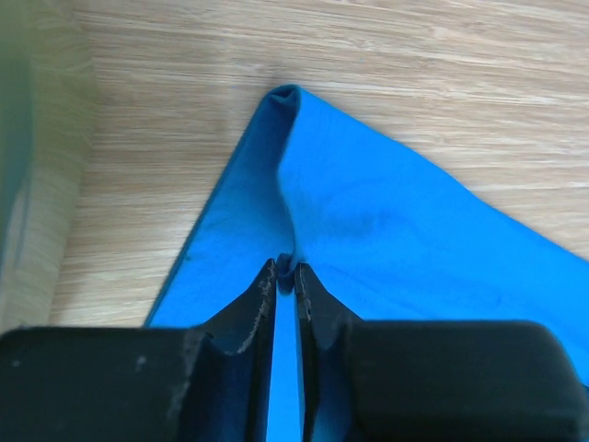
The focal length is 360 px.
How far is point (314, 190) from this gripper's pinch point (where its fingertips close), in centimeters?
7.7

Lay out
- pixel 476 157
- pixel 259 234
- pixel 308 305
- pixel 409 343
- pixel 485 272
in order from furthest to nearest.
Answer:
pixel 485 272, pixel 476 157, pixel 259 234, pixel 308 305, pixel 409 343

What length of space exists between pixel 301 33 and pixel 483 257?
21.0 centimetres

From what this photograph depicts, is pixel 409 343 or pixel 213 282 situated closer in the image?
pixel 409 343

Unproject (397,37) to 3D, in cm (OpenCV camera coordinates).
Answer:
(5.8, -10.5, 20.3)

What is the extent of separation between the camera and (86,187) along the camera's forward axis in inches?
7.13

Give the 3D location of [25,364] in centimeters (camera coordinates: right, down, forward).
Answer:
(-2.4, 1.3, 3.2)

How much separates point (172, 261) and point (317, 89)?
127mm

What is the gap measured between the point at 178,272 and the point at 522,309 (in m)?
0.287

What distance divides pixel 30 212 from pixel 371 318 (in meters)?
0.219

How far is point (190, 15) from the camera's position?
170 mm

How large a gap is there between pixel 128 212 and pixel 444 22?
0.209 m

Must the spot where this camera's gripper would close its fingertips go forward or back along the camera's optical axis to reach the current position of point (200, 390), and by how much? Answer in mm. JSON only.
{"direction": "back", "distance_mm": 111}

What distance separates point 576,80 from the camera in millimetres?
253

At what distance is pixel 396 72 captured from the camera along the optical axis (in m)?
0.210

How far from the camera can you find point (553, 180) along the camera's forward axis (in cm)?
27.9

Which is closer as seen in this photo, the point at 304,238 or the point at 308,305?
the point at 308,305

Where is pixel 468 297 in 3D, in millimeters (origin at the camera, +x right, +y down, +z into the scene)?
(138, 59, 285)

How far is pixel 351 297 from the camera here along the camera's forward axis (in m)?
0.253

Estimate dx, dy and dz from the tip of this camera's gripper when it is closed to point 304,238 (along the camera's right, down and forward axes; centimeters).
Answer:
(0.9, -0.9, 7.5)

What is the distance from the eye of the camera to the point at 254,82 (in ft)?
0.618

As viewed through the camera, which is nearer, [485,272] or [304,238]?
[304,238]

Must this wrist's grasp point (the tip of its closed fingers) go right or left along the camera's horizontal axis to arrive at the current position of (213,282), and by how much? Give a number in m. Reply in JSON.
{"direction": "left", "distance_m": 0.047}

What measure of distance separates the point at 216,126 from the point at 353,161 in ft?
0.267

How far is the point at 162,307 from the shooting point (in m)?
0.215

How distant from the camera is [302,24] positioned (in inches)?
7.32

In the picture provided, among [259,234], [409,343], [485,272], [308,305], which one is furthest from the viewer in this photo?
[485,272]
